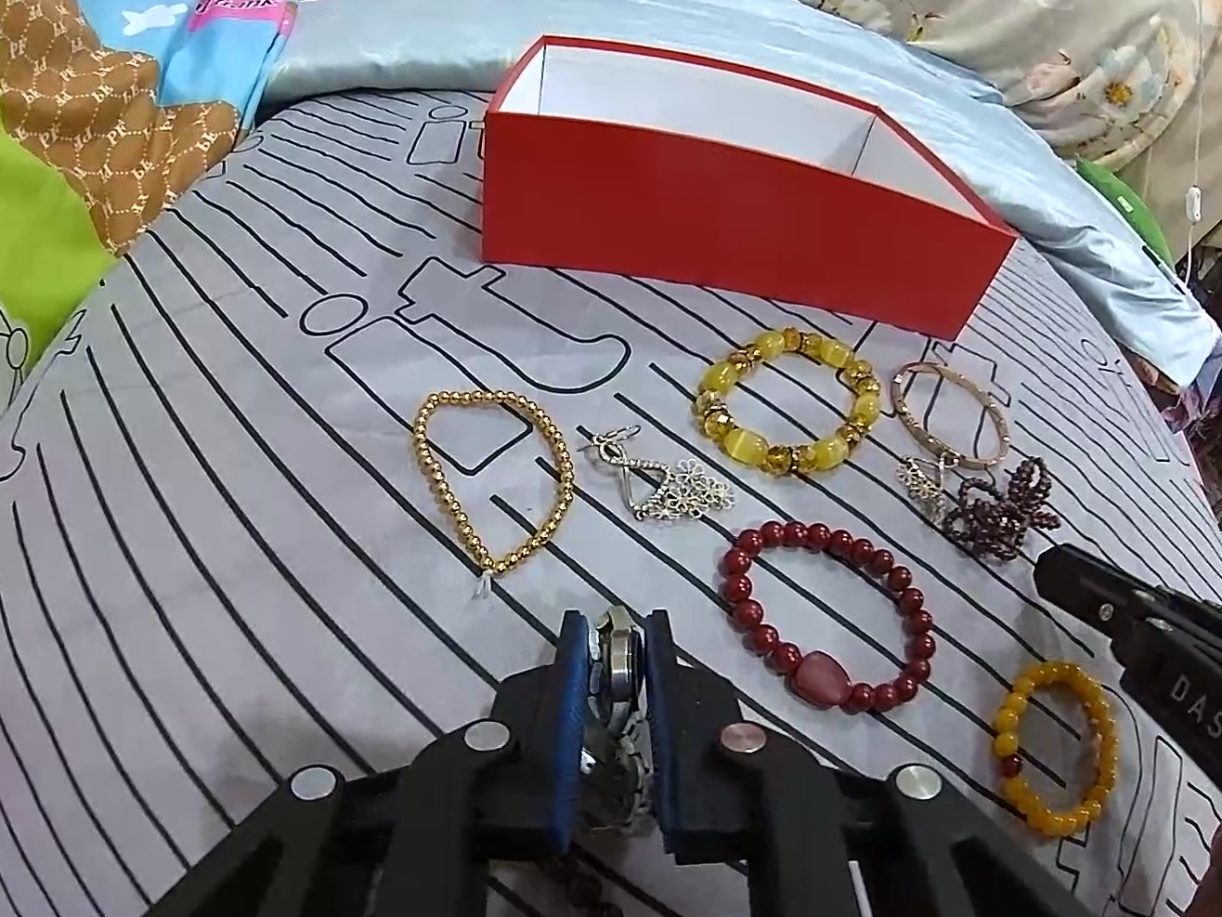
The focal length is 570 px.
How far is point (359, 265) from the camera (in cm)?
20.7
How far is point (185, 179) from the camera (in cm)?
26.3
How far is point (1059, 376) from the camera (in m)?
0.249
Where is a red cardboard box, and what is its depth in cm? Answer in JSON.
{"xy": [647, 162], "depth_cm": 18.0}
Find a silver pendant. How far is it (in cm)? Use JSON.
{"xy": [688, 492], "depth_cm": 16.5}
